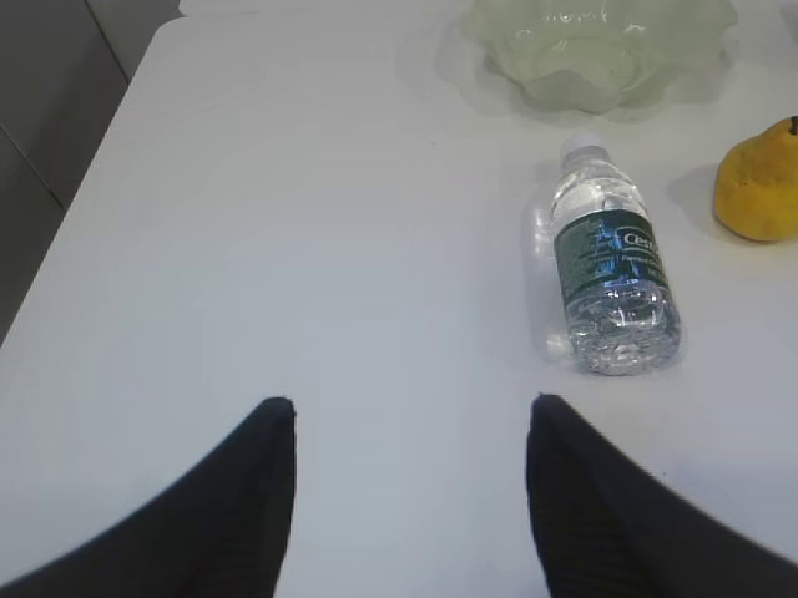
The pear near (758, 187): nearer than 0.5 metres to the end effector's fingertips? True or false?
Answer:
True.
